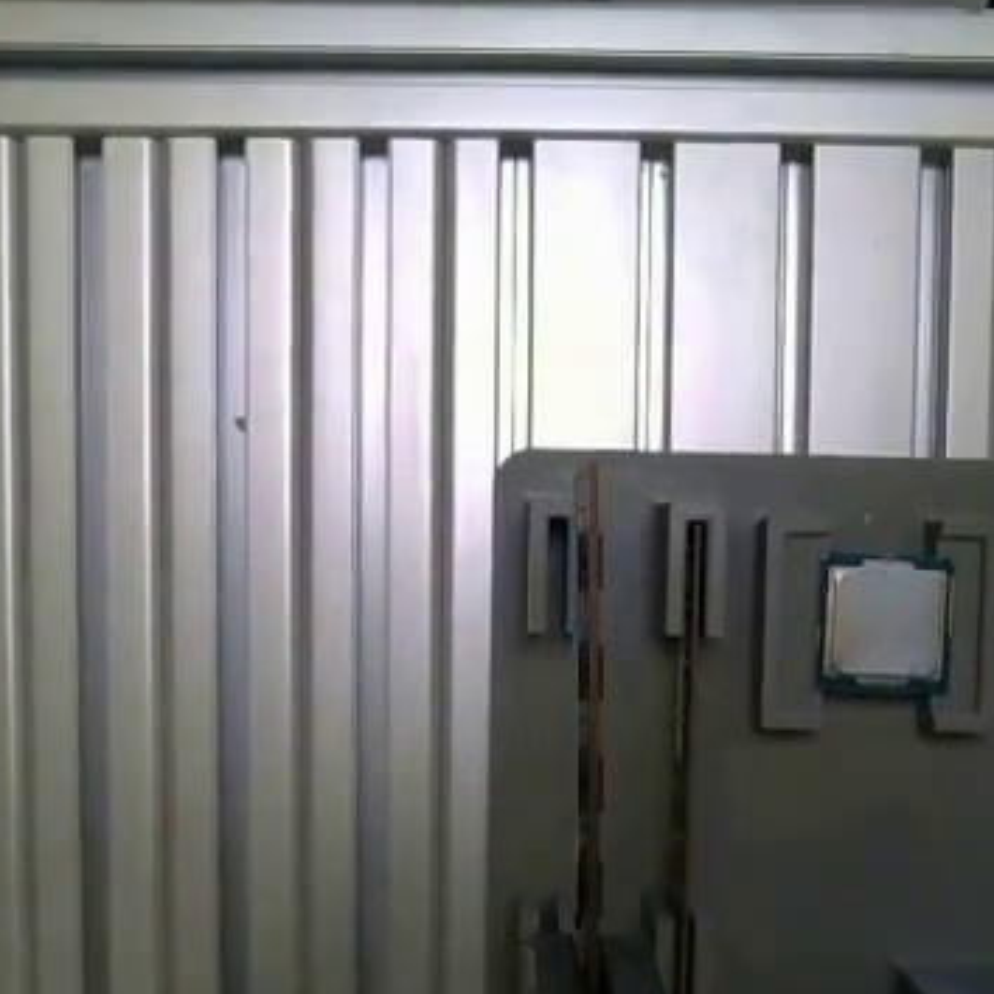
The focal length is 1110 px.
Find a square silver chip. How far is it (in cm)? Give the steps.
Pixel: (883, 602)
Edges: (882, 690), (887, 561)
Apparent size = √((887 − 882)² + (690 − 561)²) = 129 px
Physical size ≈ 3.5 cm
Distance = focal length × physical size / apparent size = 1110 × 3.5 / 129 = 30.1 cm
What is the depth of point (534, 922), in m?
0.309
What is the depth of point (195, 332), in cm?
31.0
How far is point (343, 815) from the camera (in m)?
0.317
